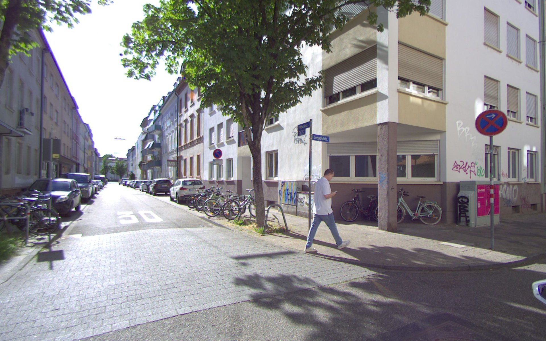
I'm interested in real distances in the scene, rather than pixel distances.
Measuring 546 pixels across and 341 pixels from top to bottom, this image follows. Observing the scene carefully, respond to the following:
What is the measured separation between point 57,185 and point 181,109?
783 inches

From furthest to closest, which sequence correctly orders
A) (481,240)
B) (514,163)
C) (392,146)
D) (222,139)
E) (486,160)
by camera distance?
(222,139)
(514,163)
(486,160)
(392,146)
(481,240)

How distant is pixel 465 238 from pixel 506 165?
8.13 metres

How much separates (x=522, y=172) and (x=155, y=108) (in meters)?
54.0

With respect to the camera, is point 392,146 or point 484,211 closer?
point 392,146

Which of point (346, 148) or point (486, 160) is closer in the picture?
point (346, 148)

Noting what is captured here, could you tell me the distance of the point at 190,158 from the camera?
2849cm

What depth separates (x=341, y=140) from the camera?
421 inches

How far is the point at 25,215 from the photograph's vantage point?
719 centimetres

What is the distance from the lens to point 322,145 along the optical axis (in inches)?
424

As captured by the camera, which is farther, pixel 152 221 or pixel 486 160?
pixel 486 160

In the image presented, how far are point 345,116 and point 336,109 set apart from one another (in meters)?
0.59

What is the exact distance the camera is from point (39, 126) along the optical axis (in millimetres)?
22770

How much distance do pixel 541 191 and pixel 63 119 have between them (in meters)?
46.3

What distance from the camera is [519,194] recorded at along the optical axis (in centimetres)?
1280

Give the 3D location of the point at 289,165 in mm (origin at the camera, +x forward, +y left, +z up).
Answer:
(12405, -662, 289)

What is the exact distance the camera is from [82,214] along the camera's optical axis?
11.6 metres

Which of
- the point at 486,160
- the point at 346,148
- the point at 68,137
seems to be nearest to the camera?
the point at 346,148

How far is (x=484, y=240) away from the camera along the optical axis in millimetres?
6893

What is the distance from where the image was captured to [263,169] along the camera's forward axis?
14.6 m

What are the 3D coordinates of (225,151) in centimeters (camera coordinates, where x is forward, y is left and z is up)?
(1942, 344, 143)

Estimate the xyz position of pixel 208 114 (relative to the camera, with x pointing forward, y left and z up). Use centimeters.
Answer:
(2285, 542, 458)

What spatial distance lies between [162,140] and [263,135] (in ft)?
109
